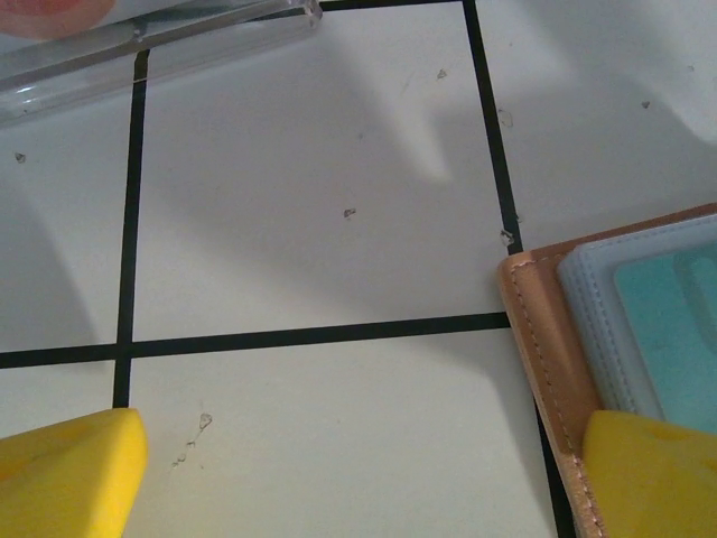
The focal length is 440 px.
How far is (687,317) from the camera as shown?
9.8cm

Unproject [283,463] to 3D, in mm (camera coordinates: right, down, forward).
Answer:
(-17, 44, 101)

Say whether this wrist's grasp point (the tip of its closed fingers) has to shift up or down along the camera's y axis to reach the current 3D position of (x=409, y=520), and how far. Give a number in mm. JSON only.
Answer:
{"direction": "down", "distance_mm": 21}

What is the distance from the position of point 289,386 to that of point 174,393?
2.8 centimetres

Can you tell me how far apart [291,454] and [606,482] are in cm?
6.6

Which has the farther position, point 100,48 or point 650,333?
point 100,48

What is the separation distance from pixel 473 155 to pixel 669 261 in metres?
0.054

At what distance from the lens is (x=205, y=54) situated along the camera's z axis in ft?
0.427

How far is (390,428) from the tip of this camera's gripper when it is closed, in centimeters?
1.1

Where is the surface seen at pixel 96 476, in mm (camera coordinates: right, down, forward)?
(-46, 37, 78)

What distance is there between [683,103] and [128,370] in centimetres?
16.5

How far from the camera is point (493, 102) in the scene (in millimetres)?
125

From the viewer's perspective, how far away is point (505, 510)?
9.7cm

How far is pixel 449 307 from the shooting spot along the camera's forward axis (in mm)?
110

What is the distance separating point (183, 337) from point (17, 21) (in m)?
0.094

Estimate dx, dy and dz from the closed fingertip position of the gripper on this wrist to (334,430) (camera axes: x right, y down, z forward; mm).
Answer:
(-7, 3, 9)

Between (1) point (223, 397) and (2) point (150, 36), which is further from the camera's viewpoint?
(2) point (150, 36)

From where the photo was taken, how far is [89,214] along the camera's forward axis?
0.118 m

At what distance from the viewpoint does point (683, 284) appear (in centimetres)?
10.0

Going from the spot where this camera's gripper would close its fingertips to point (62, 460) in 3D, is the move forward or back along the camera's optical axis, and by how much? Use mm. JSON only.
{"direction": "back", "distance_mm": 24}

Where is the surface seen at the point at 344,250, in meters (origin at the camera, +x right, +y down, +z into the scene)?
(-0.003, -0.005, 0.114)

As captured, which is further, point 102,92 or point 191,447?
point 102,92

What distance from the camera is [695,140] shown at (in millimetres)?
121

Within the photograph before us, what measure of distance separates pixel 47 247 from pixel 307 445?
85mm

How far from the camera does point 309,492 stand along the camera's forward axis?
0.099 meters
